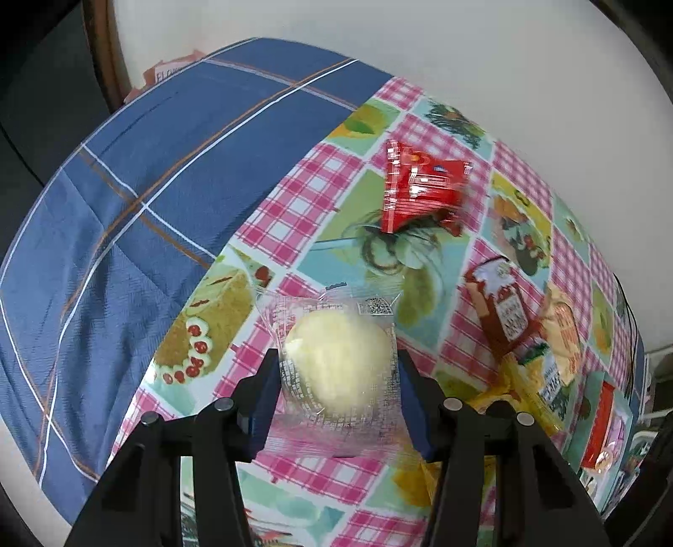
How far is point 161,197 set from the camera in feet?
0.542

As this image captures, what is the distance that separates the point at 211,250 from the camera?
0.163 m

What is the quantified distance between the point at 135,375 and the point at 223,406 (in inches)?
4.43

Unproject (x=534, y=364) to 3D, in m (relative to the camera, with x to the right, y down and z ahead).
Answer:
(0.166, 0.062, 0.162)

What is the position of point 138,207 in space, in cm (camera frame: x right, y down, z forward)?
(-16.1, -6.7, 15.8)

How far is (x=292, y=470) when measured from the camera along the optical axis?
0.433 ft

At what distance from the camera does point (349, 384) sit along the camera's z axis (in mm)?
100

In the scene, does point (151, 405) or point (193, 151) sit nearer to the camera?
point (151, 405)

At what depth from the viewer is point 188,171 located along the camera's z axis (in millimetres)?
177

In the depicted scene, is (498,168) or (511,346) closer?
(511,346)

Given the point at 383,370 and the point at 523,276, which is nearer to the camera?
the point at 383,370

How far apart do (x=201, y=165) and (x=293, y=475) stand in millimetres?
245

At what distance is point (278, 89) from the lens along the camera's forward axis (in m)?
0.230

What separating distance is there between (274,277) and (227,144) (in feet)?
0.454

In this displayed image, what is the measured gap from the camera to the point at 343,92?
0.804 ft

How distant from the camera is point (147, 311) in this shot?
14.1 cm

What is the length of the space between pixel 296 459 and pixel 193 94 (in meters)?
0.376

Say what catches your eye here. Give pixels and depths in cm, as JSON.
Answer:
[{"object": "blue plaid cloth", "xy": [126, 218], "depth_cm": 15.3}]
